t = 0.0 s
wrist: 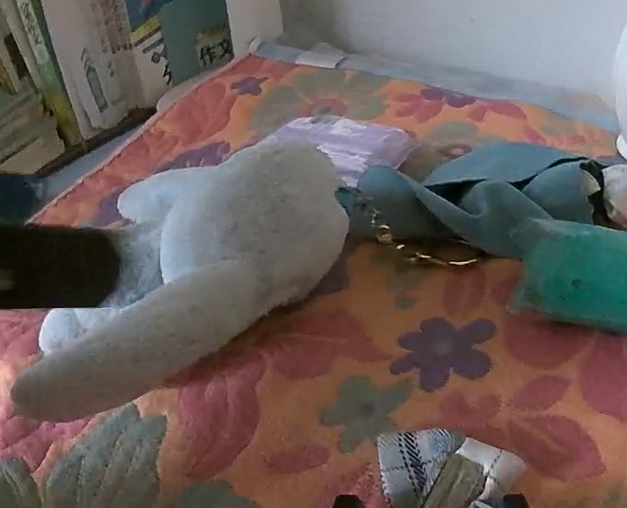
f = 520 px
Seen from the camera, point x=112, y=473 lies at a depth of 15.1 centimetres.
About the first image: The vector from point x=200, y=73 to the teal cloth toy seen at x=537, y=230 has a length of 43.9 centimetres.
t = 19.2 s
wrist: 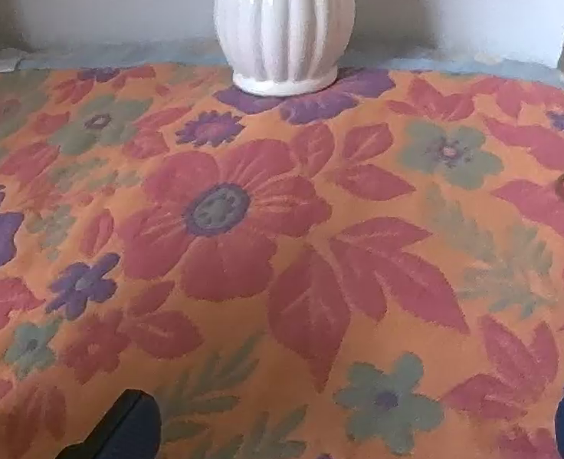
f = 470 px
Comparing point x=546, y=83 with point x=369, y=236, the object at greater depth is point x=546, y=83.
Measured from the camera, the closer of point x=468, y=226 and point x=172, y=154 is point x=468, y=226.
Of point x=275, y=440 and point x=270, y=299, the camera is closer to point x=275, y=440.
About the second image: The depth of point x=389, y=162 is 24.4 centimetres.
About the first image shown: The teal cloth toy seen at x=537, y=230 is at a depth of 16.9 centimetres.
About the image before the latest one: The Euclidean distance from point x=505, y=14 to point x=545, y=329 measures 31.0 centimetres.
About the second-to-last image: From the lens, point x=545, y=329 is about 16.6 centimetres away.
